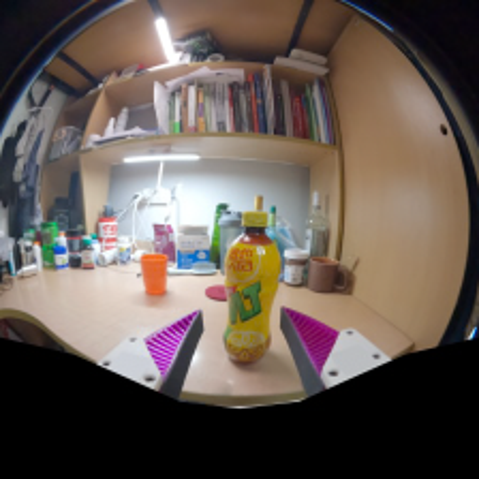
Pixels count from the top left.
### If a lamp at the camera lit two equally pale objects, which would get less light, the orange cup at pixel [152, 266] or the yellow drink bottle at pixel [253, 261]?
the orange cup

### To move the yellow drink bottle at pixel [253, 261] onto the spot of the orange cup at pixel [152, 266] by the shortest path, which way does it go in the image, right or left?
left

### Which would be the incorrect pick if the instruction was 'take the one on the right in this view', the yellow drink bottle at pixel [253, 261] or the orange cup at pixel [152, 266]?
the orange cup

### If an editor dragged the two together until they overlapped, respecting occlusion by depth, which of the orange cup at pixel [152, 266] or the yellow drink bottle at pixel [253, 261] would stay fully visible?
the yellow drink bottle

